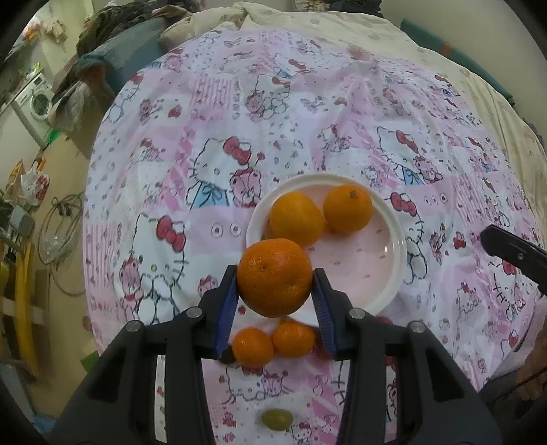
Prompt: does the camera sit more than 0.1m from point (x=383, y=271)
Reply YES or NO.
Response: YES

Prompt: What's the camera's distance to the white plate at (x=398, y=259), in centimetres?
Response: Estimated at 23cm.

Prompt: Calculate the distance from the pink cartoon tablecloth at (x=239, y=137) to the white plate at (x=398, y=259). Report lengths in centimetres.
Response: The distance is about 29cm.

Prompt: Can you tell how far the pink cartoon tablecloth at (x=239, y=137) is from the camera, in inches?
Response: 13in.

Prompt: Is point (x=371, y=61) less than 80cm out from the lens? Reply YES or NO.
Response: YES

